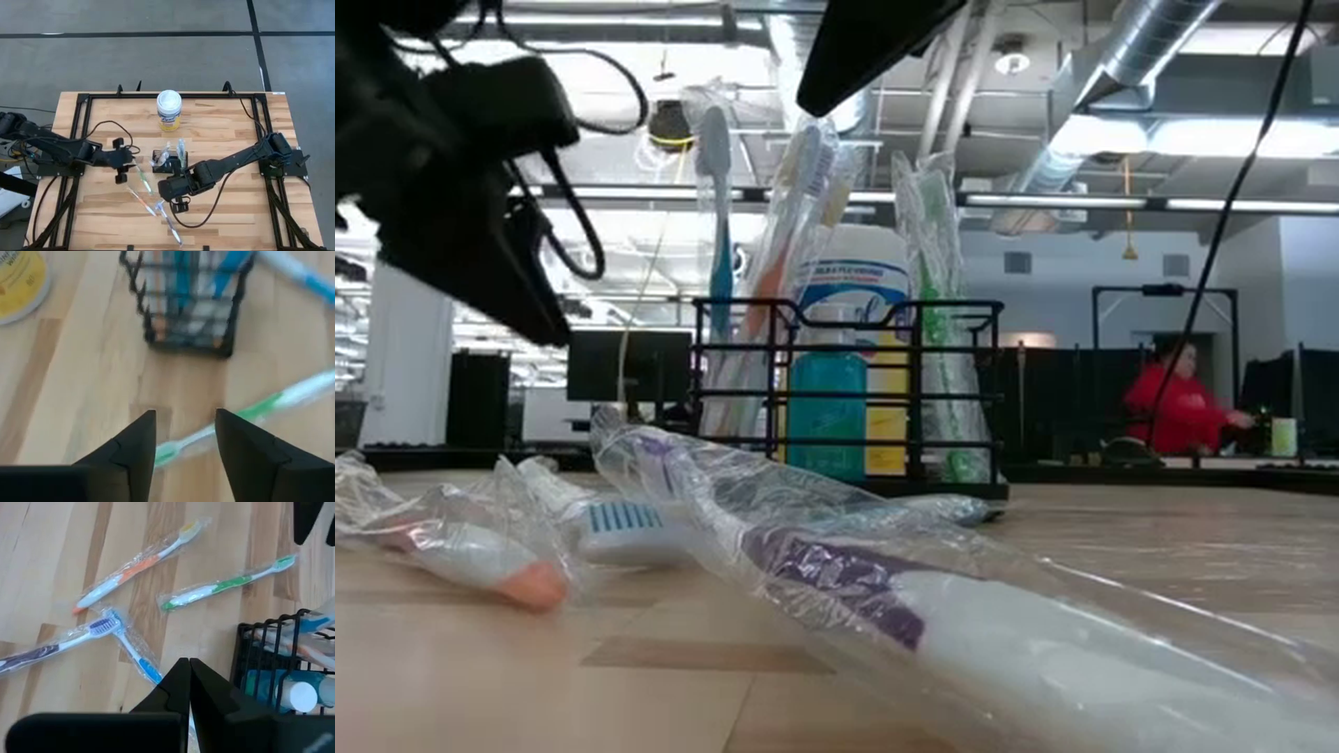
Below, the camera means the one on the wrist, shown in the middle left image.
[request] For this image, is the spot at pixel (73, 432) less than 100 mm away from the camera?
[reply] No
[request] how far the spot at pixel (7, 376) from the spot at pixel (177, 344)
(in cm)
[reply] 17.8 cm
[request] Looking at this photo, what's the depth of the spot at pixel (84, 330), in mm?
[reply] 240 mm
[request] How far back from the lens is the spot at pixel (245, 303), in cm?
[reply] 22.6 cm
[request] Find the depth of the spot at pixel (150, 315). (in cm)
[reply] 17.5 cm
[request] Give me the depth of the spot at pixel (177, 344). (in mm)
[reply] 201 mm
